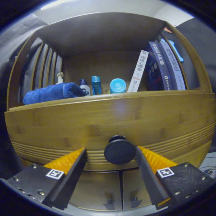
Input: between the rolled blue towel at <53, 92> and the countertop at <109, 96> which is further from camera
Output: The farther one is the rolled blue towel.
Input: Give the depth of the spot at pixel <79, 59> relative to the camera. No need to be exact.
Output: Its depth is about 52 cm.
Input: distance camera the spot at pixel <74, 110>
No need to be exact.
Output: Maybe 14 cm.
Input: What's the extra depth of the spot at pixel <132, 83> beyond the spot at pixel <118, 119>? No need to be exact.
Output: Looks like 20 cm.
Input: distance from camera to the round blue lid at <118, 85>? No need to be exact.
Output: It's about 18 cm away.
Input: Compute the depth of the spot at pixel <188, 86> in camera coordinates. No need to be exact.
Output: The depth is 25 cm.
